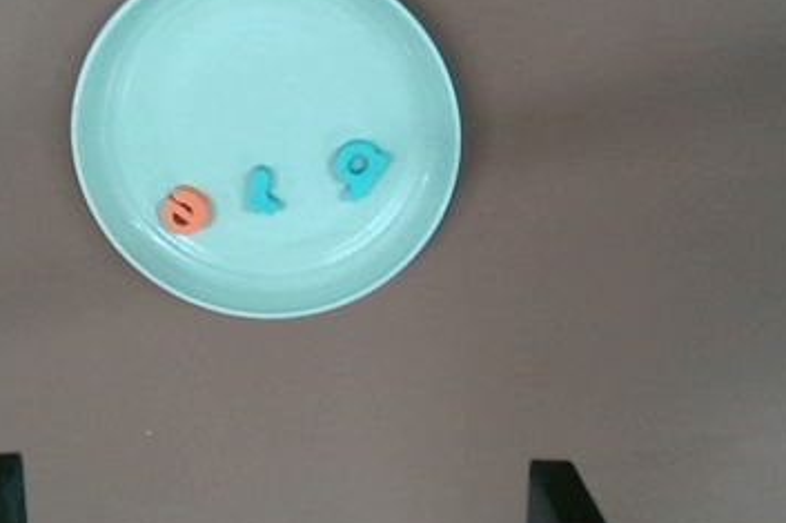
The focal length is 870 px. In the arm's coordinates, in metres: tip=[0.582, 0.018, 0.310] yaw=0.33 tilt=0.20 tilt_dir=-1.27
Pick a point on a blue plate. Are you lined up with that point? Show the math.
Blue plate: at (263, 83)
Going straight down, the gripper lands at: (317, 96)
Gap right in the picture: about -0.028 m
Gap up in the picture: about 0.008 m
Picture right, in the arm's axes = (cos(yaw), sin(yaw)) = (cos(0.33), sin(0.33)) = (0.946, 0.324)
Picture up, in the arm's axes = (-sin(yaw), cos(yaw)) = (-0.324, 0.946)
Move = gap right * picture right + gap up * picture up = -0.028 * (0.946, 0.324) + 0.008 * (-0.324, 0.946) = (-0.029, -0.002) m
New position = tip + move = (0.582, 0.018) + (-0.029, -0.002) = (0.553, 0.016) m
Length of the move = sqrt((-0.029)^2 + (-0.002)^2) = 0.029 m
Lined up (within 0.02 m)? 0.029 >= 0.02, so no
